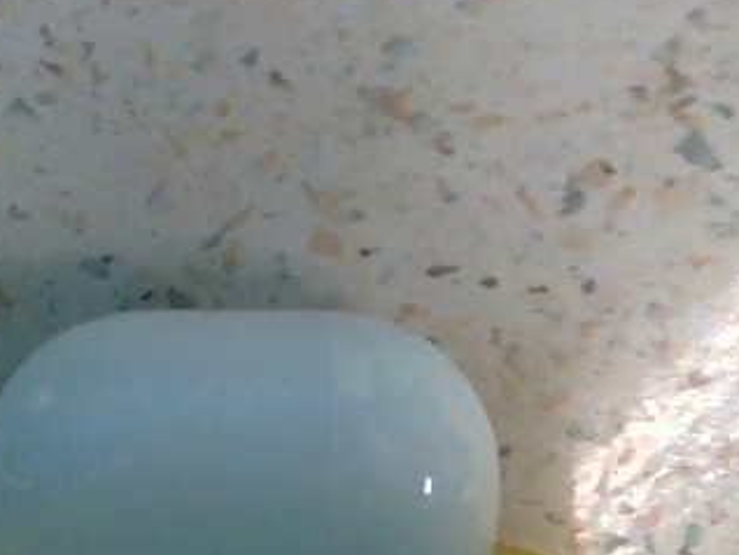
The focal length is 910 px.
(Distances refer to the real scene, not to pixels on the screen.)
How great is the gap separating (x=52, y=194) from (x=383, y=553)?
0.044 meters

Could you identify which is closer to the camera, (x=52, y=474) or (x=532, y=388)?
(x=52, y=474)

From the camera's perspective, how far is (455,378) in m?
0.079

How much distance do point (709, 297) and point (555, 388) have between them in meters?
0.017

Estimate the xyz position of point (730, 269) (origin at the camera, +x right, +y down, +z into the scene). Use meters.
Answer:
(0.034, -0.001, 0.092)

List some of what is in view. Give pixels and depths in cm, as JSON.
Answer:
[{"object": "smooth pale white charging case", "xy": [238, 549], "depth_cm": 7.1}]

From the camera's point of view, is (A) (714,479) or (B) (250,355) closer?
(B) (250,355)

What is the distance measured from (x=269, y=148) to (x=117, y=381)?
0.026 meters

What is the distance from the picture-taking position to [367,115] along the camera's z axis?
8.4cm

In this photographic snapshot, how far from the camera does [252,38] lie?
8.1cm

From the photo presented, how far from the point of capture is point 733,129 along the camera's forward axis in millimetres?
89

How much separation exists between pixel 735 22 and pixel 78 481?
0.070m

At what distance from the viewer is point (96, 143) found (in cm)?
8.2

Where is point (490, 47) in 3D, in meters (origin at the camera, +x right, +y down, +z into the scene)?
(0.011, -0.021, 0.084)

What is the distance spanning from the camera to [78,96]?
0.264 feet

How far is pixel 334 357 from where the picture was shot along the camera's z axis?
2.95 inches

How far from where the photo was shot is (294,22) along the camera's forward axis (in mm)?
81
